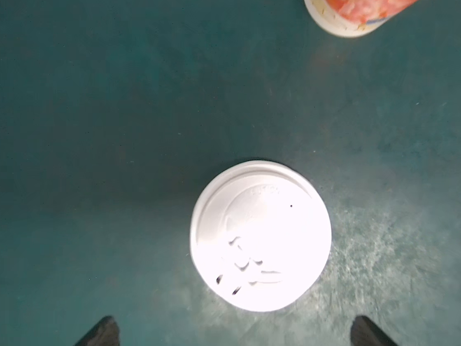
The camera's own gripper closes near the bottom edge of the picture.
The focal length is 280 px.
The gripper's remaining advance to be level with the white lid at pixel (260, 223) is 0.08 m.
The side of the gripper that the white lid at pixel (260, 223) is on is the right.
